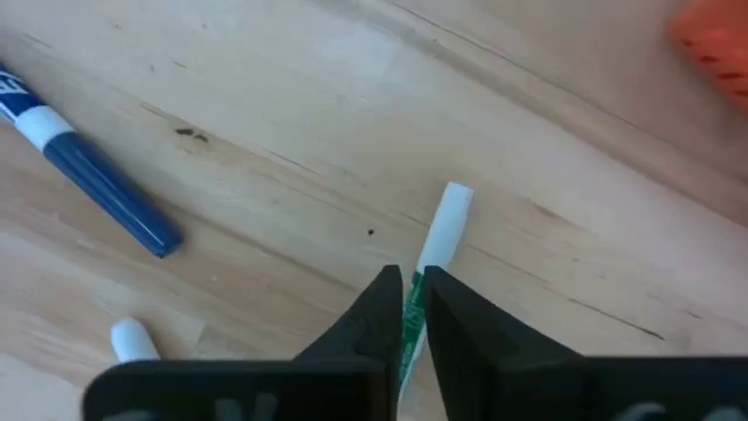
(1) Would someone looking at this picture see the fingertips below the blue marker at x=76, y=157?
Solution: yes
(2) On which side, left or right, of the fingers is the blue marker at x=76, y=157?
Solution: left
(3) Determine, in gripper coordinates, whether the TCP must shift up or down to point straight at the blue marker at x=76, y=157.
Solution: up
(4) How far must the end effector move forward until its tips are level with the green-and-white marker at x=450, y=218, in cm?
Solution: 1.3
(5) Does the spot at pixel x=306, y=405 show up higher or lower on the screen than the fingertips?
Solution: lower
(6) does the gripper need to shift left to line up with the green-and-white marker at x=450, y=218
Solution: no
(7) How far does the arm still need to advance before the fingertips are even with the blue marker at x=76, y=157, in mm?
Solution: 17
